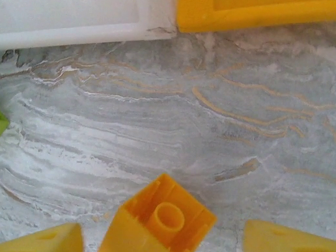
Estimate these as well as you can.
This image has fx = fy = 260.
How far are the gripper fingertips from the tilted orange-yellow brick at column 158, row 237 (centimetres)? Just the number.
0.3
